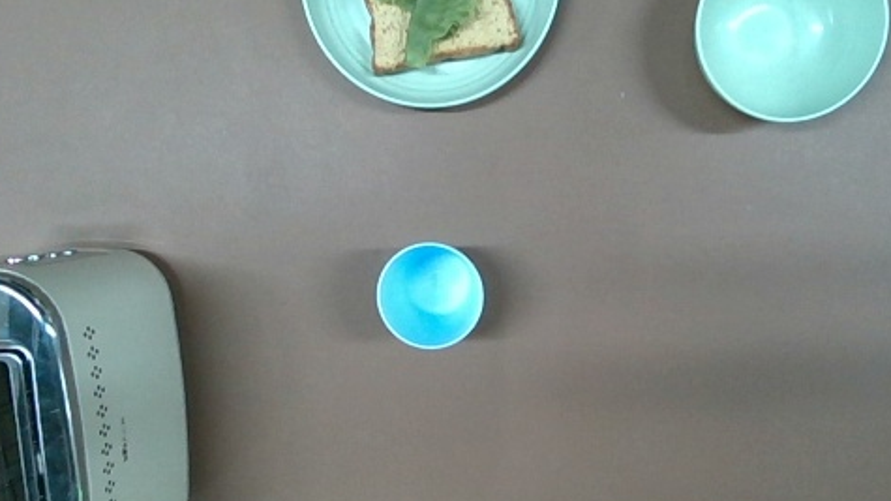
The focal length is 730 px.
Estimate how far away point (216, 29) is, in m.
0.584
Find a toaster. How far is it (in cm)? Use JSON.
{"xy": [45, 355], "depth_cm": 44.3}
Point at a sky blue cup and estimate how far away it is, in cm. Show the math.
Position in the image: (428, 286)
Opposite edges: (430, 242), (430, 348)
Size in the image = 348 - 242 = 106 px
Actual size: about 8.6 cm
Distance = focal length * actual size / size in the image = 730 * 8.6 / 106 = 59.2 cm
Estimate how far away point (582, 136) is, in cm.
58.2
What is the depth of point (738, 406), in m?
0.607
